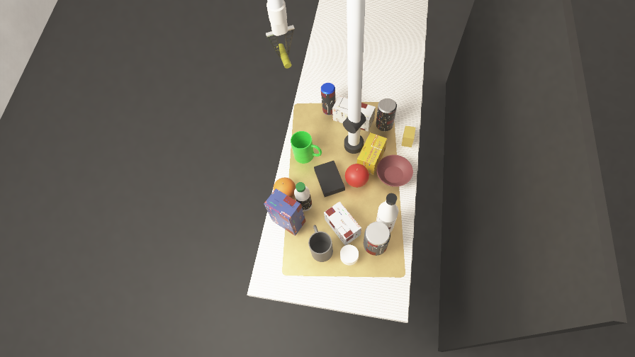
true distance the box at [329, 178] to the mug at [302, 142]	0.18 m.
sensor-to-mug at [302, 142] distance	1.39 m.
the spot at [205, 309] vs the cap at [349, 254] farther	The spot at [205, 309].
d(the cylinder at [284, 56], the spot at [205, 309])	1.38 m.
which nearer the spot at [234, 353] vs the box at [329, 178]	The box at [329, 178].
